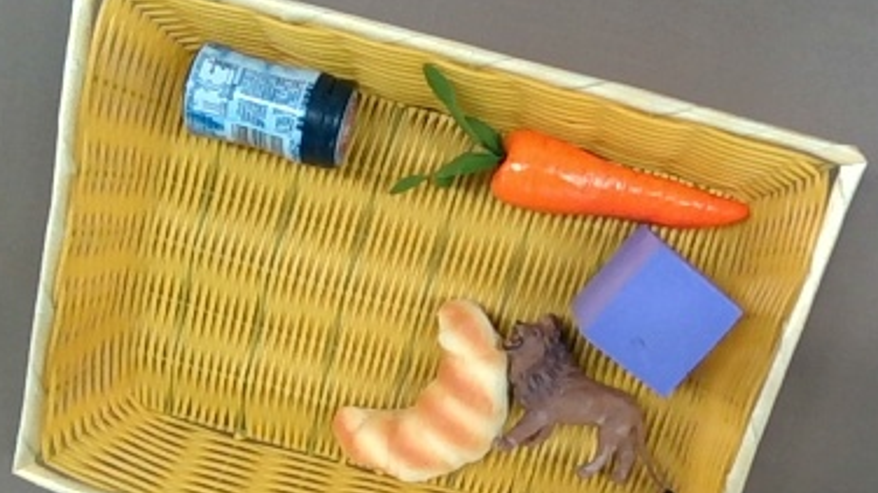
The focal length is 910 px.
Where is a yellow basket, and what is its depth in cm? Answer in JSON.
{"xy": [64, 267], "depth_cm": 46.6}
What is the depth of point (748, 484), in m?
0.555
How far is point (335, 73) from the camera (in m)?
0.479
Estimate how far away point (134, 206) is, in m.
0.498
